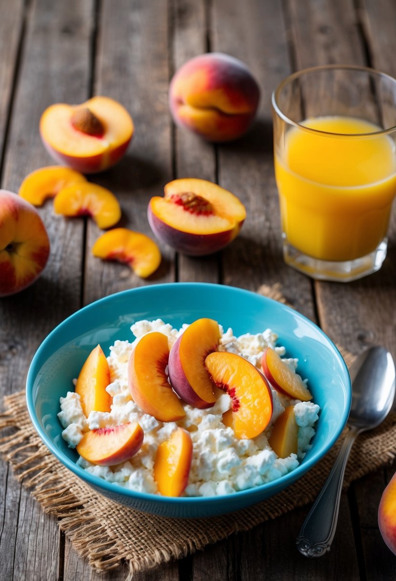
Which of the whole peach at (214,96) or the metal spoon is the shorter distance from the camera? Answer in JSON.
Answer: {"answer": "metal spoon"}
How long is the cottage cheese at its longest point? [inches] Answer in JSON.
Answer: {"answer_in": 5.3}
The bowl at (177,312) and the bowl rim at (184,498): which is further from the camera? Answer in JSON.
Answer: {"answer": "bowl"}
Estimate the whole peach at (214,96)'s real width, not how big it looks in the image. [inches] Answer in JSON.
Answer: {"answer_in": 2.8}
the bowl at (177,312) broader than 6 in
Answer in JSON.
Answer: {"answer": true}
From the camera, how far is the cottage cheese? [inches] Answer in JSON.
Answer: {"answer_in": 21.6}
